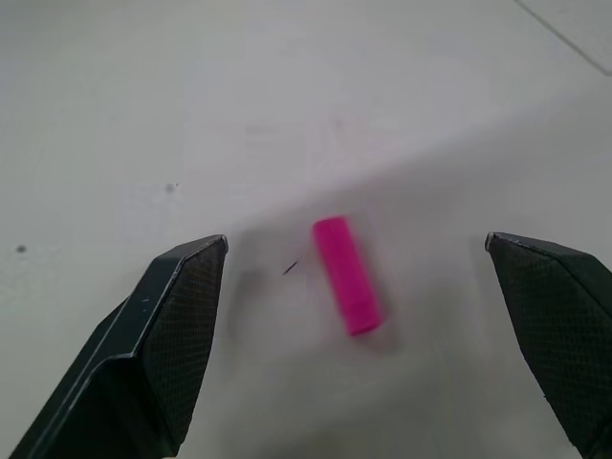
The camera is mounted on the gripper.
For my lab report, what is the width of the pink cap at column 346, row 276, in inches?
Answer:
0.5 in
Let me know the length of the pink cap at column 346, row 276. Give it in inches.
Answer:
1.4 in
